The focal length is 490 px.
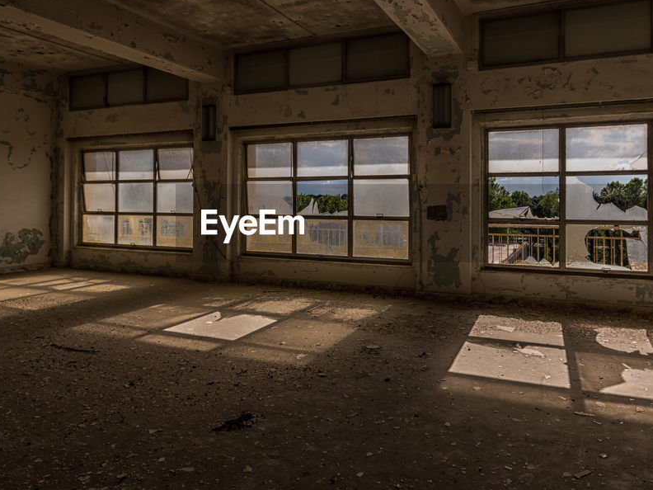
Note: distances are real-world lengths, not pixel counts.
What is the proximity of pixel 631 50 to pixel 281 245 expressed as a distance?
444 centimetres

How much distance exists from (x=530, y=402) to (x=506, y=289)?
2661mm

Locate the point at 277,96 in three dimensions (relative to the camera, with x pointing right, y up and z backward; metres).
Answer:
(-0.62, 1.89, -6.14)

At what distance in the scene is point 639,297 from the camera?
470 centimetres

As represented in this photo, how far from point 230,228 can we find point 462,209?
3.09 meters

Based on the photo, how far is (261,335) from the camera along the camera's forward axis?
13.3 feet

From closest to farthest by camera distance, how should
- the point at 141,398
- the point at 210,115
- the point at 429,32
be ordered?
the point at 141,398
the point at 429,32
the point at 210,115

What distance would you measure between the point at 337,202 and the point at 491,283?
6.88 ft

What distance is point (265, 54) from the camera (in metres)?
6.22

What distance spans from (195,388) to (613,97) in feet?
14.8

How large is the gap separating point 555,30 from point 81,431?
5.23 m

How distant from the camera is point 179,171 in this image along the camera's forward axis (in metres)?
7.11

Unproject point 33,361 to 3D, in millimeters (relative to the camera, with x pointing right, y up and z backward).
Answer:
(-1985, -783, -3379)

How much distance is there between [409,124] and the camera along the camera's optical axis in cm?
557

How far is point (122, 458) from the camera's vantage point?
6.97 feet

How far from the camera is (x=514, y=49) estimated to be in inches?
196

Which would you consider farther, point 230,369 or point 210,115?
point 210,115

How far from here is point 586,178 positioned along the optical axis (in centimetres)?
494

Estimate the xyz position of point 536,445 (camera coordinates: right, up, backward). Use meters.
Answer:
(0.95, -0.90, -2.23)

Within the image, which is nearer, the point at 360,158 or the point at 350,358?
the point at 350,358

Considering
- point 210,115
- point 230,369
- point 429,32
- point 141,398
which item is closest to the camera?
point 141,398

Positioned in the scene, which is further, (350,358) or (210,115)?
(210,115)

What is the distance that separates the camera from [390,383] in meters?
3.00
